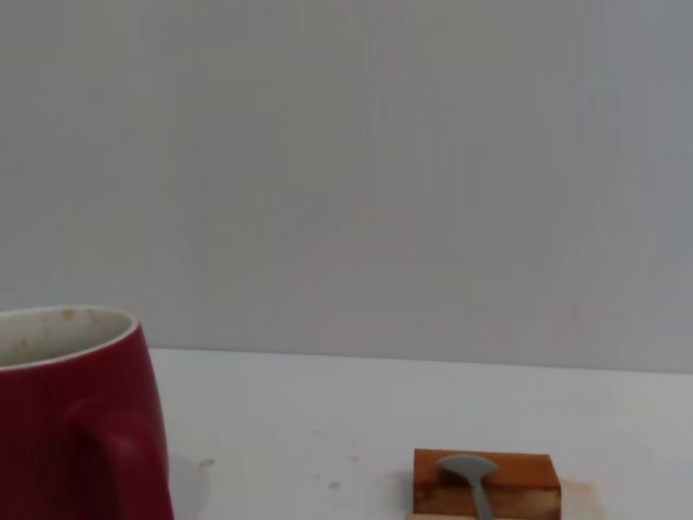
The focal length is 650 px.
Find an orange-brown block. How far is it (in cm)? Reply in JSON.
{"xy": [523, 490], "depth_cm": 27.2}
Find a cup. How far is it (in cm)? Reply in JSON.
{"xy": [82, 436], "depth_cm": 21.6}
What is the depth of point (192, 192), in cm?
46.0
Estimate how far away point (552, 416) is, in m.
0.377
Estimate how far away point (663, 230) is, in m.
0.418
